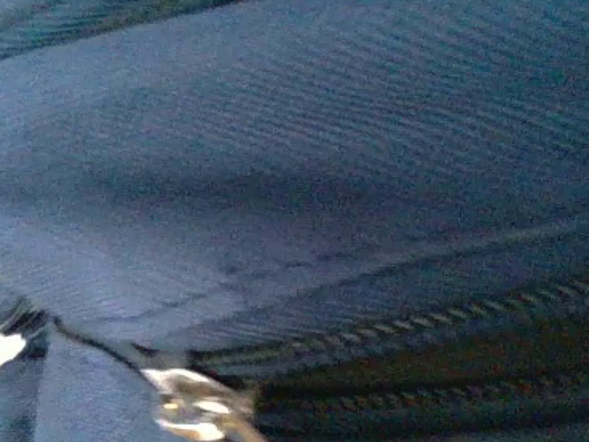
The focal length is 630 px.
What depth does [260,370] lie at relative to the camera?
0.078 meters

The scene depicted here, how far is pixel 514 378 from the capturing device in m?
0.072

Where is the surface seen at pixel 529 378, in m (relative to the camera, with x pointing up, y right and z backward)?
(-0.019, 0.028, -0.071)

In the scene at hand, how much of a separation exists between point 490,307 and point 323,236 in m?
0.021

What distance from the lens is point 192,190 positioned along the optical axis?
0.241 feet

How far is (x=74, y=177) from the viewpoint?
0.246 feet

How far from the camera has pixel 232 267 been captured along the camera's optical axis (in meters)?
0.074

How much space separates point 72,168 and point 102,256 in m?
0.011

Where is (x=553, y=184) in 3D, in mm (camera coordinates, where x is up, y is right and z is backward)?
(4, 26, -64)

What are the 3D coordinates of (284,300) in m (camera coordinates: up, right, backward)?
(-0.009, -0.001, -0.074)

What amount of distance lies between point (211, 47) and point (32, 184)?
0.027 m

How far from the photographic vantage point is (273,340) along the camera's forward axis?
76 mm

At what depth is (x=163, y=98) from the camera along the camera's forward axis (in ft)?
0.232

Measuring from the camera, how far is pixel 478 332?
0.233ft

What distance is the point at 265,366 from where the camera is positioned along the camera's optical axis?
77mm

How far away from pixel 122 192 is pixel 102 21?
0.019m
